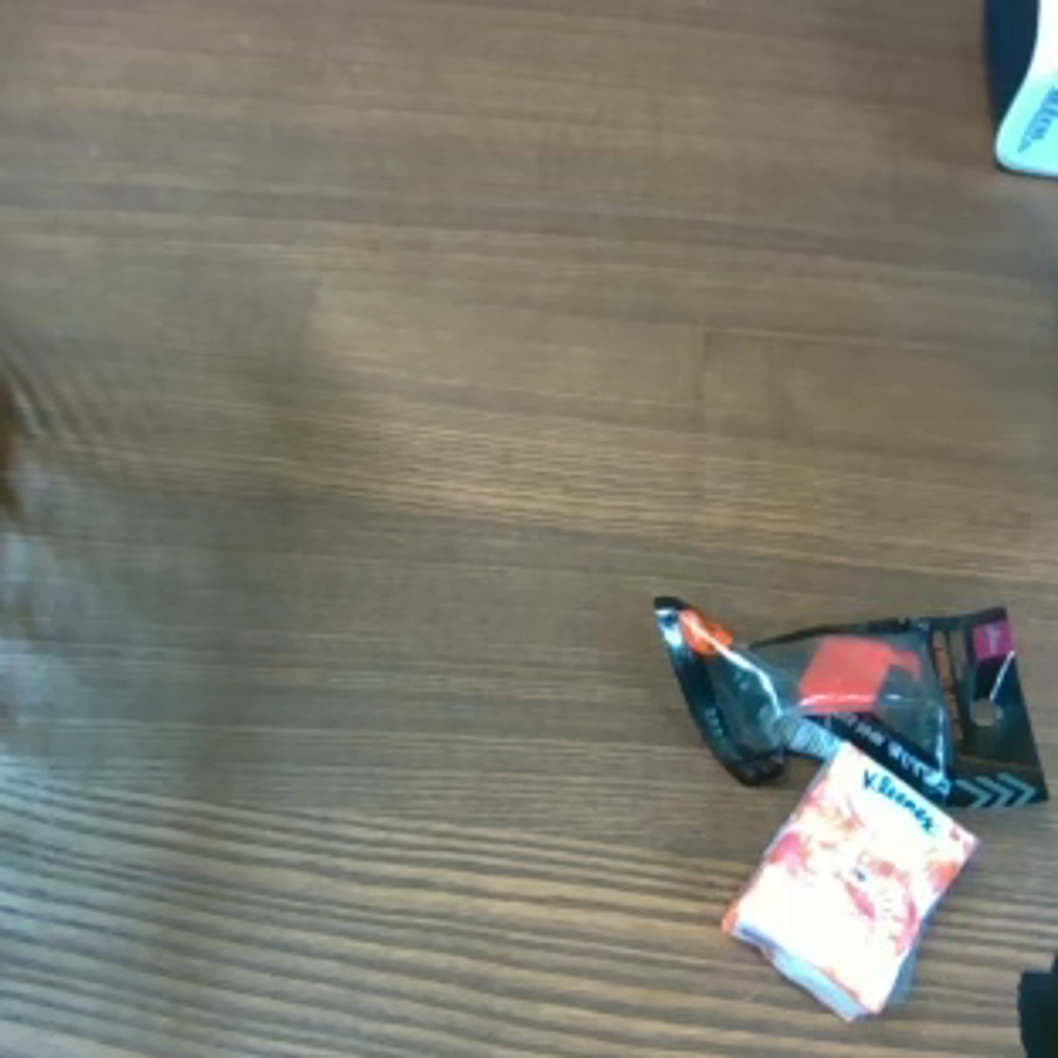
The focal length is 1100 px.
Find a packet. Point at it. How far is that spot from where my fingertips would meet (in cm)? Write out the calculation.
Where the fingertips would meet: pixel (480, 1004), depth ≈ 9.5 cm
Packet: pixel (900, 690), depth ≈ 38.3 cm
Forward = object depth − fingertip depth = 38.3 − 9.5 = 28.8 cm
Right of the fingertips ≈ 14.3 cm
Down from the fingertips ≈ -0.8 cm
Total distance = √(forward² + right² + down²) = √(28.8² + 14.3² + (-0.8)²) = 32.2 cm
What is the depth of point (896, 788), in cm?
36.1
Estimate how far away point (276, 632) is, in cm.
39.9
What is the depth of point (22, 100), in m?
0.488
